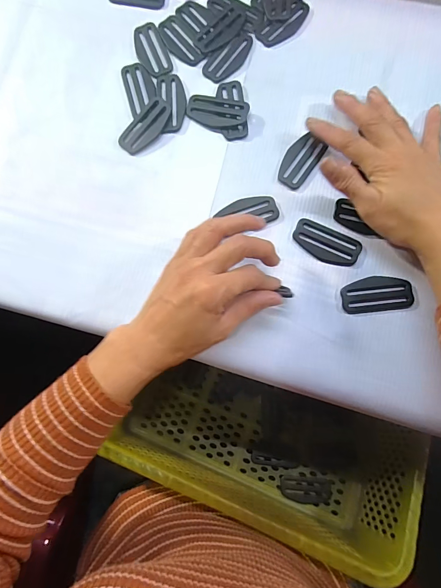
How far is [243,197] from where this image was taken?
314mm

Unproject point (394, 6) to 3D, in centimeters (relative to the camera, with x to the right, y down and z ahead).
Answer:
(17.2, -28.4, 34.5)

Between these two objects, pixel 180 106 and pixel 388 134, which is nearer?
pixel 388 134

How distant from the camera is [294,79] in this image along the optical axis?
13.18 inches

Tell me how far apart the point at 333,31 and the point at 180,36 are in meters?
0.153

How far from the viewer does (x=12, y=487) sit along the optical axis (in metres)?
0.228

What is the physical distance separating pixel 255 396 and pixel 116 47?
17.15 inches

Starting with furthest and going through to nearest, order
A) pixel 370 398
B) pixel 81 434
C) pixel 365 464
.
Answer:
pixel 365 464
pixel 370 398
pixel 81 434

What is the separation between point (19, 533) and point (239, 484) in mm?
246

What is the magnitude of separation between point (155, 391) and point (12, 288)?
9.11 inches

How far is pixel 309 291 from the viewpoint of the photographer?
29.7 centimetres

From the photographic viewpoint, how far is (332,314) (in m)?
0.293

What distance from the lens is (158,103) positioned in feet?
1.072

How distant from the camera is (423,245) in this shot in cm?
26.5

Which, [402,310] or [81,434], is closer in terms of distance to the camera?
[81,434]

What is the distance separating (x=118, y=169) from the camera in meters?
0.322

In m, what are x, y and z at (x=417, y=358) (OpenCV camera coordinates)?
(0.164, 0.054, 0.286)

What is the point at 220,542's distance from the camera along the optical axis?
289mm

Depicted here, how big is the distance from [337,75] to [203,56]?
0.133 metres

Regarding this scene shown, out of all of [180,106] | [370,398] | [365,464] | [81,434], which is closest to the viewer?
[81,434]

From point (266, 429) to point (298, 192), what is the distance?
300mm

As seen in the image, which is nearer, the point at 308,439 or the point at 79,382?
the point at 79,382

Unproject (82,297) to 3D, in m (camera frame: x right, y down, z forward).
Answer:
(-0.125, 0.003, 0.300)
